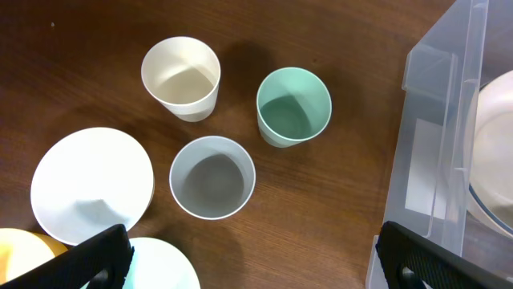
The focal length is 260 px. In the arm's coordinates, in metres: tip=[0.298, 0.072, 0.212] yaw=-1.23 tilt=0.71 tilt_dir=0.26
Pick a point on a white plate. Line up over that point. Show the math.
White plate: pixel (91, 191)
Going straight down, the gripper lands at: (243, 219)
Error right in the image ≈ -0.180 m
Error up in the image ≈ 0.031 m
Image right, in the arm's axes = (cos(yaw), sin(yaw)) = (cos(-1.23), sin(-1.23)) = (0.334, -0.942)
Image up, in the arm's axes = (-sin(yaw), cos(yaw)) = (0.942, 0.334)
Move = error right * image right + error up * image up = -0.180 * (0.334, -0.942) + 0.031 * (0.942, 0.334) = (-0.031, 0.180) m
Goal = tip + move = (0.298, 0.072) + (-0.031, 0.180) = (0.267, 0.252) m
Length of the move = sqrt((-0.031)^2 + 0.180^2) = 0.183 m
Lined up before the move (within 0.02 m)? 0.183 >= 0.02, so no
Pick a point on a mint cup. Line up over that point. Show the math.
Mint cup: pixel (292, 95)
Going straight down, the gripper lands at: (243, 219)
Error right in the image ≈ 0.058 m
Error up in the image ≈ 0.147 m
Image right, in the arm's axes = (cos(yaw), sin(yaw)) = (cos(-1.23), sin(-1.23)) = (0.334, -0.942)
Image up, in the arm's axes = (-sin(yaw), cos(yaw)) = (0.942, 0.334)
Move = error right * image right + error up * image up = 0.058 * (0.334, -0.942) + 0.147 * (0.942, 0.334) = (0.158, -0.006) m
Goal = tip + move = (0.298, 0.072) + (0.158, -0.006) = (0.456, 0.066) m
Length of the move = sqrt(0.158^2 + (-0.006)^2) = 0.158 m
Lined up before the move (within 0.02 m)? 0.158 >= 0.02, so no
